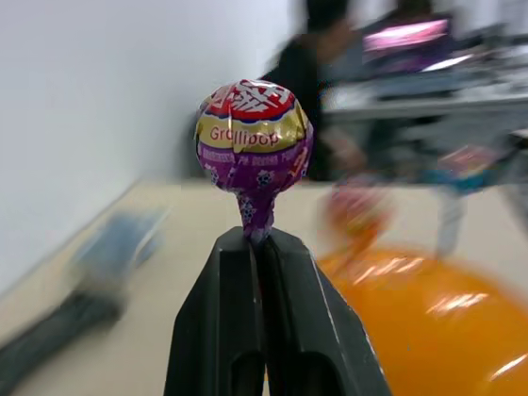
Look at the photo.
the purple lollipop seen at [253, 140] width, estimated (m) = 0.03
